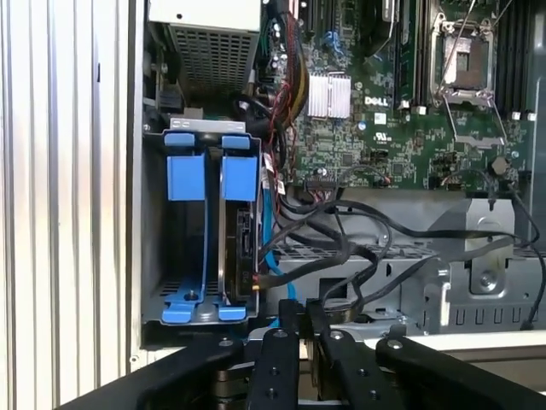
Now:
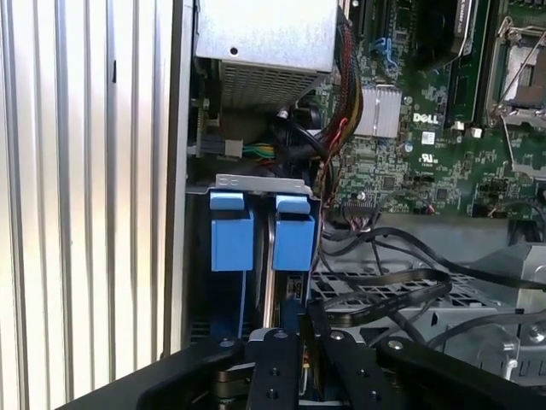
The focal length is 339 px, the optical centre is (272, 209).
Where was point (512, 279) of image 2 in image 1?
[458, 231]
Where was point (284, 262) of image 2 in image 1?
[232, 192]
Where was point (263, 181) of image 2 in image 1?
[210, 124]
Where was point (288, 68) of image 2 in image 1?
[224, 30]
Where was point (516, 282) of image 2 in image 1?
[462, 233]
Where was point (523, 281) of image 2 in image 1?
[468, 231]
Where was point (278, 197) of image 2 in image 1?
[223, 137]
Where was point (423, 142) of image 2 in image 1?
[376, 122]
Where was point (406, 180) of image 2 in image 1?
[363, 157]
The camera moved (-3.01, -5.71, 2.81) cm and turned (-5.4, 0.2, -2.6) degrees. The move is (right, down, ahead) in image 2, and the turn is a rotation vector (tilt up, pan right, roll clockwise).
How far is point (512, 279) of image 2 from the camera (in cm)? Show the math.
In image 1: (458, 231)
Lens distortion: small
Without the rotation = (458, 231) rotated by (5.4, -0.2, 2.6) degrees = (455, 207)
Parallax in y = 207 − 279 = -72 px
Pixels from centre = 207 − 209 = -2 px
Depth = (focal length × move down − pixels from centre × move ahead) ÷ parallax = (339 × (-5.71) − (-2) × 2.81) ÷ (-72) = (-1935.69 − (-5.62)) ÷ (-72) = -1930.07 ÷ (-72) = 26.8 cm
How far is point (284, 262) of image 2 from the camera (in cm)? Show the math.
In image 1: (232, 192)
Lens distortion: small
Without the rotation = (232, 192) rotated by (5.4, -0.2, 2.6) degrees = (232, 158)
Parallax in y = 158 − 262 = -104 px
Pixels from centre = 158 − 209 = -51 px
Depth = (focal length × move down − pixels from centre × move ahead) ÷ parallax = (339 × (-5.71) − (-51) × 2.81) ÷ (-104) = (-1935.69 − (-143.31)) ÷ (-104) = -1792.38 ÷ (-104) = 17.2 cm
